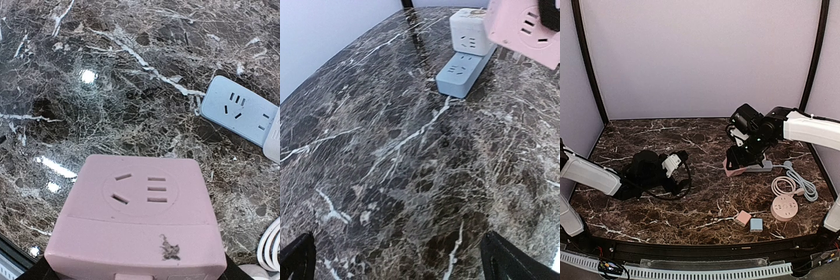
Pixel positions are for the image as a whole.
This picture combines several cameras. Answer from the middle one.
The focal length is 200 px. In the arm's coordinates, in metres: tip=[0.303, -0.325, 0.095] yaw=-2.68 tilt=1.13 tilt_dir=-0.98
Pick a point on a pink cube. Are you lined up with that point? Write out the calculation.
Pink cube: pixel (526, 30)
Going straight down, the gripper lands at: (425, 260)
Offset right in the image ≈ 0.104 m
Offset up in the image ≈ 0.101 m
Image right, in the arm's axes = (cos(yaw), sin(yaw)) = (cos(-2.68), sin(-2.68)) = (-0.895, -0.445)
Image up, in the arm's axes = (-sin(yaw), cos(yaw)) = (0.445, -0.895)
Move = offset right × image right + offset up × image up = 0.104 × (-0.895, -0.445) + 0.101 × (0.445, -0.895) = (-0.048, -0.137) m
Goal = tip + move = (0.303, -0.325) + (-0.048, -0.137) = (0.255, -0.462) m
Length of the move = √((-0.048)² + (-0.137)²) = 0.145 m
Lined up (within 0.02 m)? 0.145 ≥ 0.02, so no
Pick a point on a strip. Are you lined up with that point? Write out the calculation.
Strip: pixel (463, 73)
Going straight down, the gripper lands at: (425, 260)
Offset right in the image ≈ 0.080 m
Offset up in the image ≈ 0.212 m
Image right, in the arm's axes = (cos(yaw), sin(yaw)) = (cos(-2.68), sin(-2.68)) = (-0.895, -0.445)
Image up, in the arm's axes = (-sin(yaw), cos(yaw)) = (0.445, -0.895)
Move = offset right × image right + offset up × image up = 0.080 × (-0.895, -0.445) + 0.212 × (0.445, -0.895) = (0.023, -0.225) m
Goal = tip + move = (0.303, -0.325) + (0.023, -0.225) = (0.326, -0.550) m
Length of the move = √(0.023² + (-0.225)²) = 0.226 m
Lined up (within 0.02 m)? 0.226 ≥ 0.02, so no
